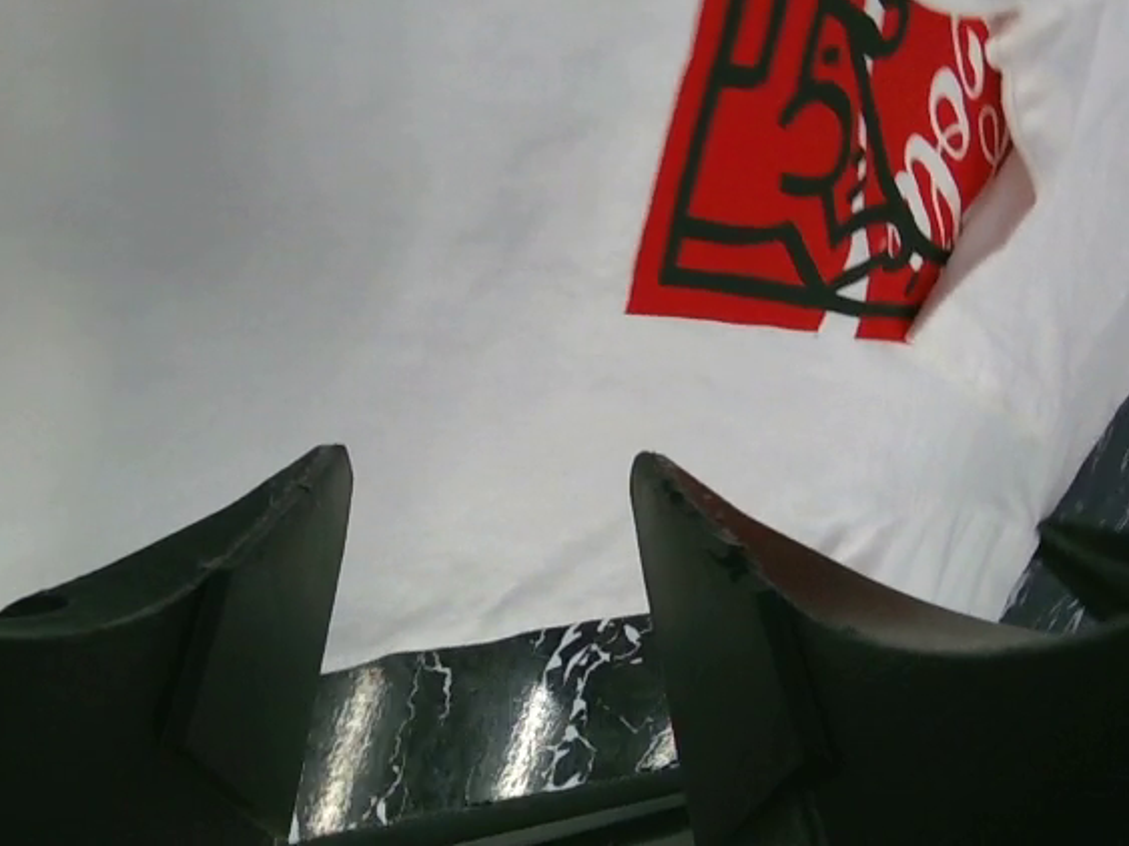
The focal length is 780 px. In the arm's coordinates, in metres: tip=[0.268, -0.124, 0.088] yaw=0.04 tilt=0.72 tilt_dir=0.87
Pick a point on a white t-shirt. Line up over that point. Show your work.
White t-shirt: at (245, 175)
Going straight down, the gripper lands at: (345, 352)
Error right in the image ≈ -0.023 m
Error up in the image ≈ 0.049 m
Image right, in the arm's axes = (cos(yaw), sin(yaw)) = (cos(0.04), sin(0.04)) = (0.999, 0.040)
Image up, in the arm's axes = (-sin(yaw), cos(yaw)) = (-0.040, 0.999)
Move = error right * image right + error up * image up = -0.023 * (0.999, 0.040) + 0.049 * (-0.040, 0.999) = (-0.025, 0.048) m
Goal = tip + move = (0.268, -0.124) + (-0.025, 0.048) = (0.243, -0.076) m
Distance to move = sqrt((-0.025)^2 + 0.048^2) = 0.054 m
Lined up before the move (within 0.02 m)? 0.054 >= 0.02, so no
